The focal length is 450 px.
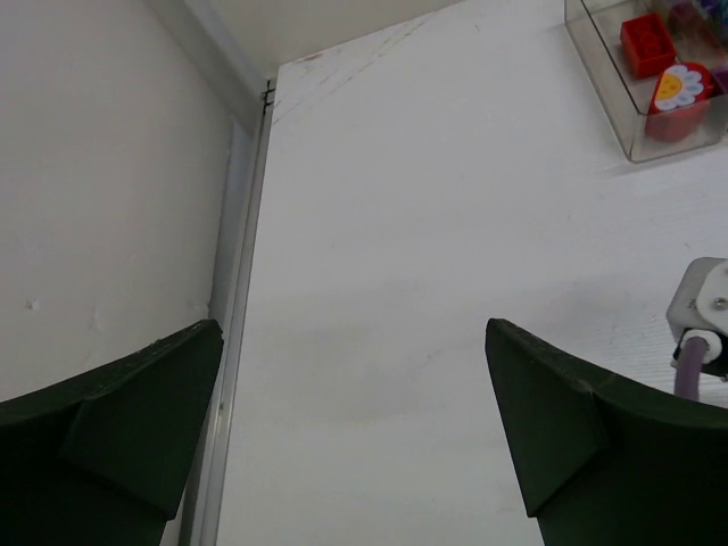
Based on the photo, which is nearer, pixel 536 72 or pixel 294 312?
pixel 294 312

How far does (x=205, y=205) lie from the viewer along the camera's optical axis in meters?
0.61

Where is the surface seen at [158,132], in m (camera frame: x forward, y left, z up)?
(0.539, 0.255, 0.180)

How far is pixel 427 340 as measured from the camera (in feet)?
1.29

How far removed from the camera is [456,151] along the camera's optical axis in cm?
47.9

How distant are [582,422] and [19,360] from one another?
0.39 m

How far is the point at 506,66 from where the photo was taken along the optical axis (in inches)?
20.12

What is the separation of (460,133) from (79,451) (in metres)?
0.48

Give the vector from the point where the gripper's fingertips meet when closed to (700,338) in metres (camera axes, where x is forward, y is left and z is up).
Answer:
(0.042, -0.151, -0.009)

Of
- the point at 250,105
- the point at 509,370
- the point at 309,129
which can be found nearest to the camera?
the point at 509,370

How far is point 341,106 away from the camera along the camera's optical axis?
581mm

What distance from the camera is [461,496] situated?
0.33 metres

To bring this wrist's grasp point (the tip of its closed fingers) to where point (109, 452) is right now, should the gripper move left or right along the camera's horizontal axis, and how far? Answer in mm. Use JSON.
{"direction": "left", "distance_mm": 45}

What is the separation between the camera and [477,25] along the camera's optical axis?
0.56 m

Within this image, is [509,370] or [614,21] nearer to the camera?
[509,370]

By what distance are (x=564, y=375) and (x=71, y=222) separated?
439 mm

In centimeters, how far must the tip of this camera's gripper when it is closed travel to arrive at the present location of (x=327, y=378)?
27.4

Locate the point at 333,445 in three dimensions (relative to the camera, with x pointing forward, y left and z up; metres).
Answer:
(0.380, 0.029, -0.142)

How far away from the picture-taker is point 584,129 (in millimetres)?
437

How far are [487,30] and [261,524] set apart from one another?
0.60 metres

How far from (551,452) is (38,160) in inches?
17.57

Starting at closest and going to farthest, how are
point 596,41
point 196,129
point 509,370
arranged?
point 509,370, point 596,41, point 196,129

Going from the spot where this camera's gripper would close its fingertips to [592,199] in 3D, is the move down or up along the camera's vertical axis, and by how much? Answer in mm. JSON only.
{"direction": "up", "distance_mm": 89}

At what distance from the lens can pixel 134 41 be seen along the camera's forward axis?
0.52 meters

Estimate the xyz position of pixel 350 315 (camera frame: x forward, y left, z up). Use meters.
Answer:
(0.432, 0.016, -0.035)

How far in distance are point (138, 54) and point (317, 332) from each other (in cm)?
40.3
